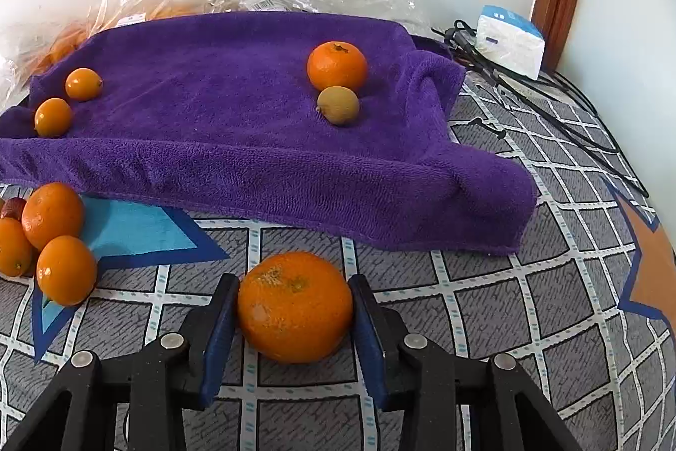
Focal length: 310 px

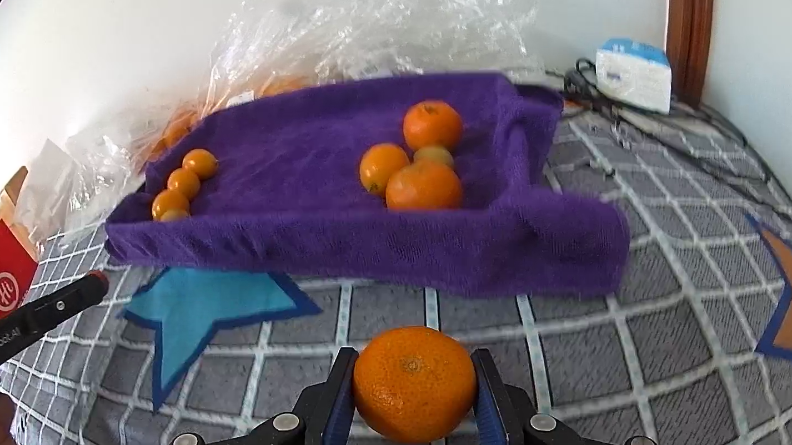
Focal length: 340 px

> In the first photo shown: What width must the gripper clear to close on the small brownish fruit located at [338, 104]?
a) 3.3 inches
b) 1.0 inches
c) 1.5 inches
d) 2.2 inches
b
